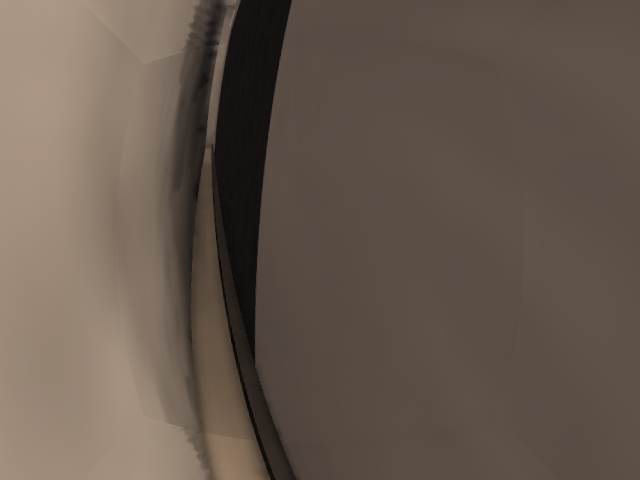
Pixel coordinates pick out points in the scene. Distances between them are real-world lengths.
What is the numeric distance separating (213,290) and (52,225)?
1057mm

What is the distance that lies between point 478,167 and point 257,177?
432 millimetres

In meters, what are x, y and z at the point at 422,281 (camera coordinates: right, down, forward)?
(0.050, 0.020, 0.118)

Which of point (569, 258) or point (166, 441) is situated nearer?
point (569, 258)

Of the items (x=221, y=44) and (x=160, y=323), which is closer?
(x=160, y=323)

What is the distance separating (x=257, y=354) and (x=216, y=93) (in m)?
6.079

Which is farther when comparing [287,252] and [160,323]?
[160,323]

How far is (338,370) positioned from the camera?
0.199 meters

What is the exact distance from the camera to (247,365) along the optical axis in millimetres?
617

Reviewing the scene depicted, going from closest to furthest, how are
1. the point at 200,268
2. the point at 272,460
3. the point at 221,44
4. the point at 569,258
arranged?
1. the point at 569,258
2. the point at 272,460
3. the point at 200,268
4. the point at 221,44

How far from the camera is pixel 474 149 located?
0.087 m

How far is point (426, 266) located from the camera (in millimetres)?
116

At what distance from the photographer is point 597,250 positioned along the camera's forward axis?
0.046m

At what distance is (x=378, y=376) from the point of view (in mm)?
149

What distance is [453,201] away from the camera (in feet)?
0.328

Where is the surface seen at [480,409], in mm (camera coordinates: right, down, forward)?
(69, 73, 80)

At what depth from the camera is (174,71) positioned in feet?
1.195

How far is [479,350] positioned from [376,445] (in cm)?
12.3

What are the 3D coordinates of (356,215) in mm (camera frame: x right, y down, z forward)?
(24, -16, 171)

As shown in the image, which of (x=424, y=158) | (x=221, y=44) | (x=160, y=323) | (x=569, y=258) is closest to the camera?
(x=569, y=258)

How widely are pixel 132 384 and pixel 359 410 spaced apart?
196 mm

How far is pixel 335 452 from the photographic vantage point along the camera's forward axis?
8.10 inches
